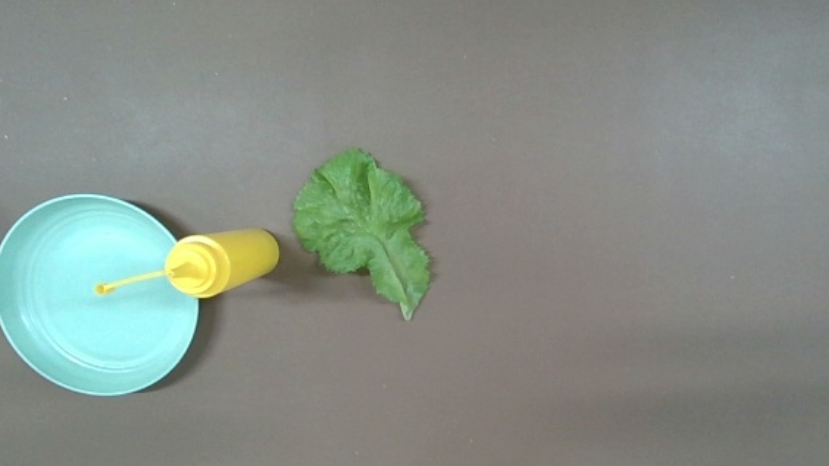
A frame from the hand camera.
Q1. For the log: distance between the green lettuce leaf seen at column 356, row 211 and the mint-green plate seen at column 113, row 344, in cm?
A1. Approximately 28.6 centimetres.

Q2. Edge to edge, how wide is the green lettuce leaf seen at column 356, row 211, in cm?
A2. I'd put it at 14.0 centimetres.

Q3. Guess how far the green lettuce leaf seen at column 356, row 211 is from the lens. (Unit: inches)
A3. About 21.5 inches from the camera.

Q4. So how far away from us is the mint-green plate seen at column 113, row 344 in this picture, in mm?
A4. Approximately 570 millimetres.

